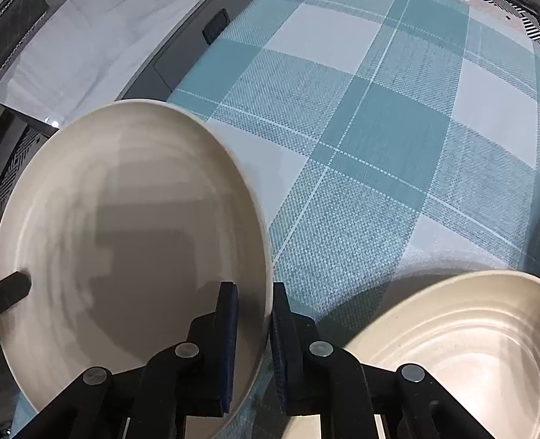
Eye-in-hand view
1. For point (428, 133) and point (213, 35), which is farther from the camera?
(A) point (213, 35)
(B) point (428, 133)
(A) point (213, 35)
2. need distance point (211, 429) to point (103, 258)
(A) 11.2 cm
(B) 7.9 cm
(A) 11.2 cm
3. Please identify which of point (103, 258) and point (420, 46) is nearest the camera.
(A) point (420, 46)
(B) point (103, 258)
(B) point (103, 258)
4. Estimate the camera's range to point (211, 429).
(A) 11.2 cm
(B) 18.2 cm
(A) 11.2 cm
